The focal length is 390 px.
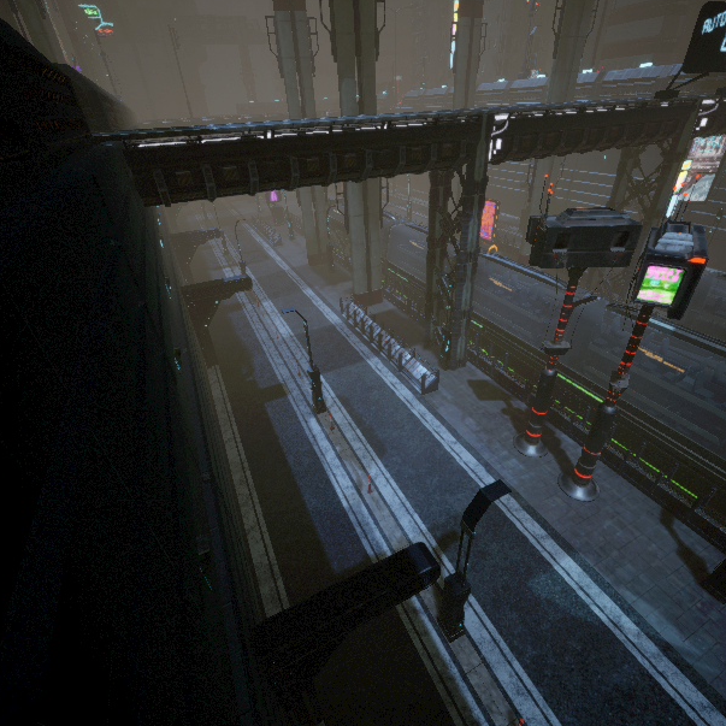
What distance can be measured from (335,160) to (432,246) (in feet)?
27.3

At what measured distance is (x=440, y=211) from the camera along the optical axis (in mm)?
18267

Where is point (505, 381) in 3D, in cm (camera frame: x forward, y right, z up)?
(1962, 727, -92)

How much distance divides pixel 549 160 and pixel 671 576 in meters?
28.2

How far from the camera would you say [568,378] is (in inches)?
693

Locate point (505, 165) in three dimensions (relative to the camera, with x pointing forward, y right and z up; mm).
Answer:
(47469, 17595, 24479)

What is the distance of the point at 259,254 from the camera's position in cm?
4045

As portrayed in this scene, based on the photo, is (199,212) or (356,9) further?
(199,212)

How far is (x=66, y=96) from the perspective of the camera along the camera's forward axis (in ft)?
27.7

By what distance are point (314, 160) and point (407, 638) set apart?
14.8 m

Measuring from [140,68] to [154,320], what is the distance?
102m

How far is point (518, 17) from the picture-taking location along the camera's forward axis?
2386 inches

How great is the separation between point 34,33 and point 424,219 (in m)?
37.8

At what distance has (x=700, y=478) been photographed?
13.6 m

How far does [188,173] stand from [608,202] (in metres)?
24.8

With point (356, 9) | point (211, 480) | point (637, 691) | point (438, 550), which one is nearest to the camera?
point (211, 480)

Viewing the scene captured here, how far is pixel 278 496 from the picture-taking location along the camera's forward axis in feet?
49.2

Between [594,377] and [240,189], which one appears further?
[594,377]

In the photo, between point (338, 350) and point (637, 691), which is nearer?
point (637, 691)

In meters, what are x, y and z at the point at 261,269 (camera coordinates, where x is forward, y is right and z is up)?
(36.71, -9.61, 8.93)

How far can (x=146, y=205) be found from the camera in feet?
39.1

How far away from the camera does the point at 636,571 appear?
11.9 meters

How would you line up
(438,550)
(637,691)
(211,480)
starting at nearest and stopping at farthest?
(211,480), (637,691), (438,550)
